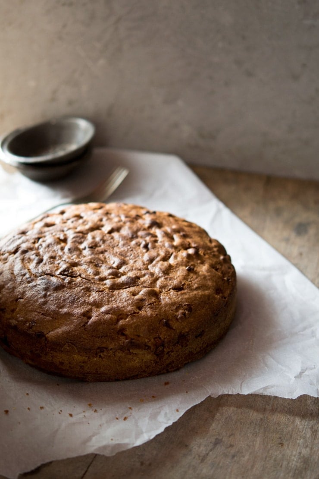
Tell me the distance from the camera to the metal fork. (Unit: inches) 30.3 inches
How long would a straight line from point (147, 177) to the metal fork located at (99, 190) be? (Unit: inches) 2.4 inches
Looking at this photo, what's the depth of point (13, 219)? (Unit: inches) 28.7 inches
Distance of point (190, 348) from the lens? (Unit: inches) 22.8 inches
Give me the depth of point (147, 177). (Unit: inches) 31.4 inches
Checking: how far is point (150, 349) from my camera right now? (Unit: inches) 22.3 inches
